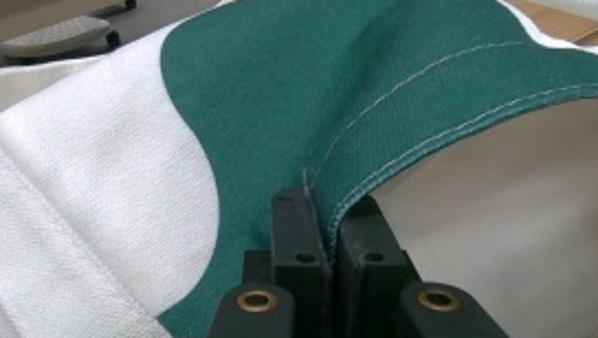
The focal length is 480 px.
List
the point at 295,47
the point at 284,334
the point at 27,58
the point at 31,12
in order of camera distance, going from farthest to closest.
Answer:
the point at 27,58, the point at 31,12, the point at 295,47, the point at 284,334

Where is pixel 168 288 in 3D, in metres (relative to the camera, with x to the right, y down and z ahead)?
(-0.030, 0.028, 0.107)

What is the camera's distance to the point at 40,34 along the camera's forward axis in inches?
69.60

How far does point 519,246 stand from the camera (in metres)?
0.17

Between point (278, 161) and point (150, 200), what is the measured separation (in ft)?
0.12

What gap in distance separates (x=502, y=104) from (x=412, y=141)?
18 millimetres

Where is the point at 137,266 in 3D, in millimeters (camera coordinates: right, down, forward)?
(-39, 24, 111)

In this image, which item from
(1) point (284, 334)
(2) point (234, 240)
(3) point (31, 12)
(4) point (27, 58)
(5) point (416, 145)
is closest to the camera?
(1) point (284, 334)

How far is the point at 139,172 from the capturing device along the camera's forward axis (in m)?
0.14

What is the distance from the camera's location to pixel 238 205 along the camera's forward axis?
0.410 feet

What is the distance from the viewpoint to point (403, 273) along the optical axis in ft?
0.26

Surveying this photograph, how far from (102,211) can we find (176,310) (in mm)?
38

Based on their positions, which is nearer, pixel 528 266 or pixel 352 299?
pixel 352 299

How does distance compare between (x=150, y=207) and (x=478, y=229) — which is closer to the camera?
(x=150, y=207)

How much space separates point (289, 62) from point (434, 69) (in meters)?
0.06

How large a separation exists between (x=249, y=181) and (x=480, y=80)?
0.06 metres

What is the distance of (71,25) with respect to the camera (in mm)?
1783

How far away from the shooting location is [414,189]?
160 millimetres

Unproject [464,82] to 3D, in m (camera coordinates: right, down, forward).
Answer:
(0.033, -0.017, 0.100)

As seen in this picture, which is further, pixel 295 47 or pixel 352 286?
pixel 295 47

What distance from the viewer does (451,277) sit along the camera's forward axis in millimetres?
170

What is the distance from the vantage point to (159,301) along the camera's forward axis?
0.10m

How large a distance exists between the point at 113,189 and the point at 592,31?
1.646 feet
